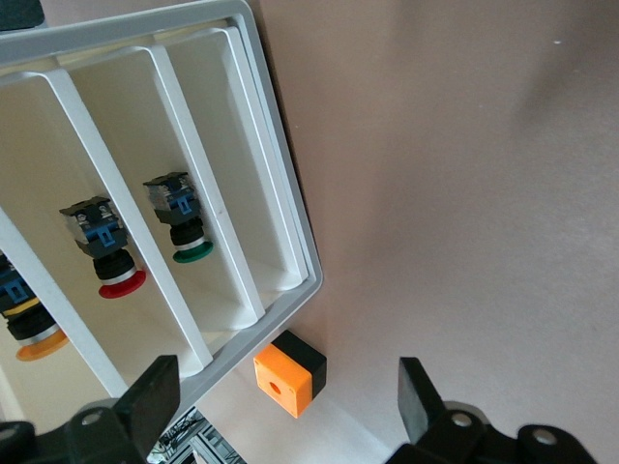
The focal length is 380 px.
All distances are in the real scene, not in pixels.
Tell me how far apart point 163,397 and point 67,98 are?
0.184m

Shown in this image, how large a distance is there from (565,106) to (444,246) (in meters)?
0.126

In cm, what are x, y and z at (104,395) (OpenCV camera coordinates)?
(-17.6, 13.6, 31.6)

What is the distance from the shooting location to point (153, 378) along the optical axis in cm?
13.0

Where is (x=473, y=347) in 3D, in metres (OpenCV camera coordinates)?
(0.139, 0.096, 0.322)

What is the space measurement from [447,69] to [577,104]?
2.90 inches

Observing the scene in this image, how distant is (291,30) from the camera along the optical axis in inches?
11.34

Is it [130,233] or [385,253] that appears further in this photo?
[385,253]

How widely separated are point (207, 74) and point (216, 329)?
23.5 cm

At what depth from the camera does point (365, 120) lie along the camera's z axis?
0.932 ft

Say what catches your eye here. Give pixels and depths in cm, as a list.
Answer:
- orange-capped button (38, 341): 25.9 cm

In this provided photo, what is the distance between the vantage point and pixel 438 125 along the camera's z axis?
0.248 meters

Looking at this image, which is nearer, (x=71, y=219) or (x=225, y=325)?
(x=71, y=219)

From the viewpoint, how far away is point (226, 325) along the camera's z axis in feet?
1.209

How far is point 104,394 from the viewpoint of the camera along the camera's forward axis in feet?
1.035

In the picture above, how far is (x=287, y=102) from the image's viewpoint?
0.328m

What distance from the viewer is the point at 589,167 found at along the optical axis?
0.204 m

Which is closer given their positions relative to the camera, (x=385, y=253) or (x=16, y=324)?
(x=16, y=324)
